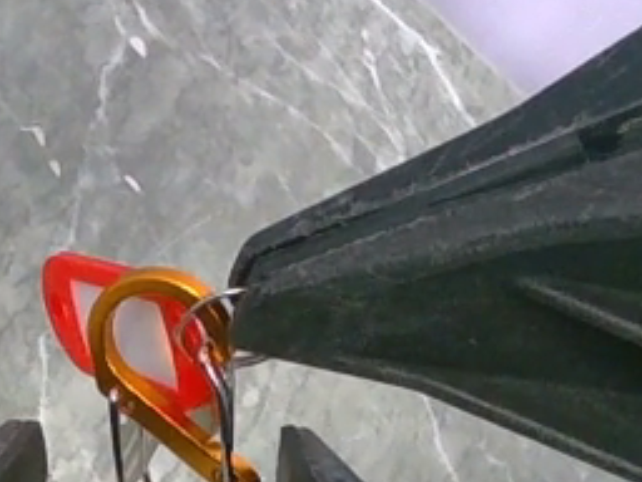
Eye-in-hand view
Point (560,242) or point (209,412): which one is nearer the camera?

Point (560,242)

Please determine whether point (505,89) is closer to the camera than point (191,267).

No

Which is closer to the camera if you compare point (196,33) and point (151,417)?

Point (151,417)

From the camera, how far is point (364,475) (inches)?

14.6 in

